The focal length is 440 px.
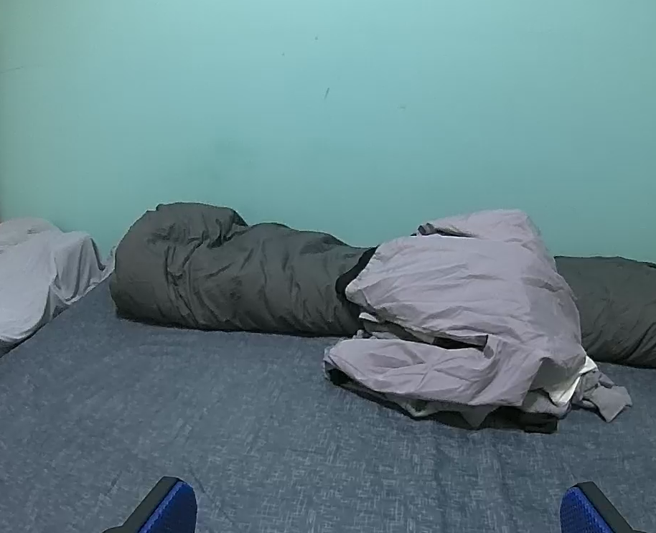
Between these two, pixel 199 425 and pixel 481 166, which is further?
pixel 481 166

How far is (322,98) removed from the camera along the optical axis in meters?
1.259

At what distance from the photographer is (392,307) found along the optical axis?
875 millimetres

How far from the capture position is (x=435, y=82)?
3.928 feet

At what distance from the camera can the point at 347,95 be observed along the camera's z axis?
1.246m

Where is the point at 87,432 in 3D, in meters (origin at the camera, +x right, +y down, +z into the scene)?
(-0.439, 0.269, 0.662)

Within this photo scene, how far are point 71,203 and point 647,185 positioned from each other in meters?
1.988

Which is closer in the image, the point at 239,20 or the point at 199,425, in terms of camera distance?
the point at 199,425

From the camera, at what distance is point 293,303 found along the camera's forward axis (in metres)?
0.998

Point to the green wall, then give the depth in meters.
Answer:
[362, 63], 1.214 meters

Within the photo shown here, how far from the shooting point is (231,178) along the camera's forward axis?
1355mm

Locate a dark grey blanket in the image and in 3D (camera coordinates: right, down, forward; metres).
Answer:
(233, 285), at (-0.218, 0.040, 1.006)

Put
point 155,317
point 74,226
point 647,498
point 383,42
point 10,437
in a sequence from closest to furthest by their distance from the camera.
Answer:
point 647,498, point 10,437, point 155,317, point 383,42, point 74,226

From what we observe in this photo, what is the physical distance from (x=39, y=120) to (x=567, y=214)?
1907 millimetres

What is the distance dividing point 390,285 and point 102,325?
731mm

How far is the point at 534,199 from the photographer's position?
4.049 ft

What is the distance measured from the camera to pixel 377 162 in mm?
1283

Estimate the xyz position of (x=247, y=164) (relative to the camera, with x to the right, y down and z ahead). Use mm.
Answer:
(-252, -321, 1338)

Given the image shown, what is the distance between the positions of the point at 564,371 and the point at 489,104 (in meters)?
0.819
